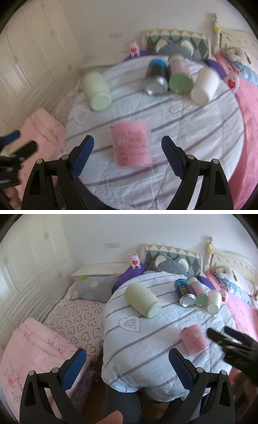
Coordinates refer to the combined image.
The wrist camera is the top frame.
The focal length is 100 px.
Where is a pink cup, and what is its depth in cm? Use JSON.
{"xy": [132, 143], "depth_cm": 13.2}
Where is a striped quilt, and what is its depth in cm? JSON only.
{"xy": [193, 129], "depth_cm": 16.6}
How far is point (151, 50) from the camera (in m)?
0.88
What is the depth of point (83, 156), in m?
0.08
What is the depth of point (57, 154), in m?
0.47
